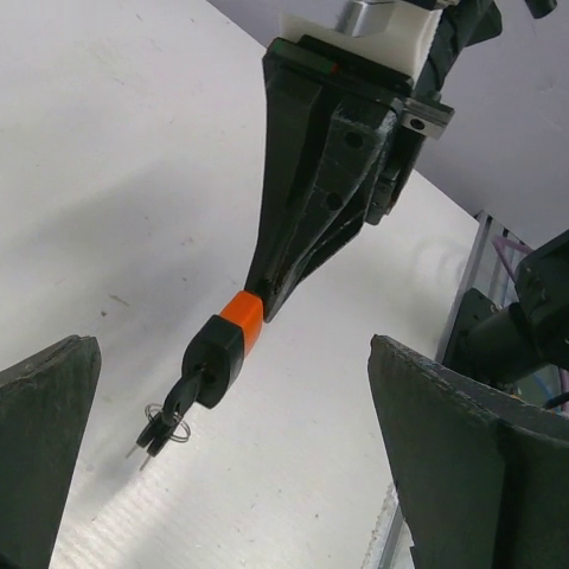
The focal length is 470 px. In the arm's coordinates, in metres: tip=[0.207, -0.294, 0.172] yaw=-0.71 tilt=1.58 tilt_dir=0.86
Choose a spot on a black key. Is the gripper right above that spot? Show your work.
Black key: at (168, 409)
Going straight down, the gripper lands at: (160, 430)
Error right in the image ≈ 0.000 m
Error up in the image ≈ 0.005 m
Image right, in the arm's axes = (cos(yaw), sin(yaw)) = (cos(-0.71), sin(-0.71)) = (0.758, -0.652)
Image up, in the arm's axes = (-sin(yaw), cos(yaw)) = (0.652, 0.758)
Move = error right · image right + error up · image up = 0.000 · (0.758, -0.652) + 0.005 · (0.652, 0.758) = (0.003, 0.004) m
Target = tip + move = (0.207, -0.294) + (0.003, 0.004) = (0.210, -0.290) m
Distance to move = √(0.003² + 0.004²) = 0.005 m
Lined up (within 0.02 m)? 0.005 < 0.02, so yes
